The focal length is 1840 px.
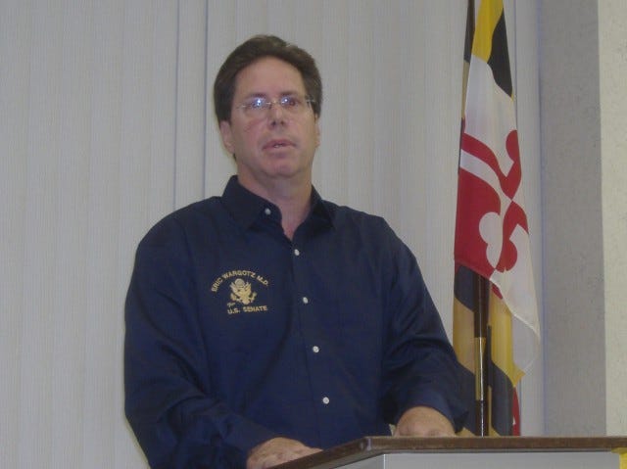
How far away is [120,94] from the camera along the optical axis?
549cm

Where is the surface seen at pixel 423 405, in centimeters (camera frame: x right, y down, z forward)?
(23, 36, 385)

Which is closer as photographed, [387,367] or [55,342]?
[387,367]

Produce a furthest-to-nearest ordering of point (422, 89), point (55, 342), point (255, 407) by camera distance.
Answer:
point (422, 89)
point (55, 342)
point (255, 407)

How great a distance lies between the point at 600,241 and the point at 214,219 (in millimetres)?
1836

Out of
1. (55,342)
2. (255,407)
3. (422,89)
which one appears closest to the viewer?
(255,407)

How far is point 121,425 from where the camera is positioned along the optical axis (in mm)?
5236

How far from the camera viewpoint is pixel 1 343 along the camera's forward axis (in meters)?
5.09

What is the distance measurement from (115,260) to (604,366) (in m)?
1.53

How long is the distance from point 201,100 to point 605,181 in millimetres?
1298

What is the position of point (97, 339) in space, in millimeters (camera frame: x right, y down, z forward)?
(-615, 298, 5242)

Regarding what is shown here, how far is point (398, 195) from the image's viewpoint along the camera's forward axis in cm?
604

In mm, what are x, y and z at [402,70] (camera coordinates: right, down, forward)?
(297, -548, 6168)

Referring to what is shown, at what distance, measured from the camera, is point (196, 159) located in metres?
5.61

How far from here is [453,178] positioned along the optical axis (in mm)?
6178

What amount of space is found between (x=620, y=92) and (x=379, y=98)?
0.79 meters

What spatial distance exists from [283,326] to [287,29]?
6.58 ft

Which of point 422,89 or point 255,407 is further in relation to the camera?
point 422,89

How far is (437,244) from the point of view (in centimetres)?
608

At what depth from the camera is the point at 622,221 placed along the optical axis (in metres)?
5.82

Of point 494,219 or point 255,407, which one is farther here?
point 494,219

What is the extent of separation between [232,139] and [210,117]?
110 centimetres

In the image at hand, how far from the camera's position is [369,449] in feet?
8.08
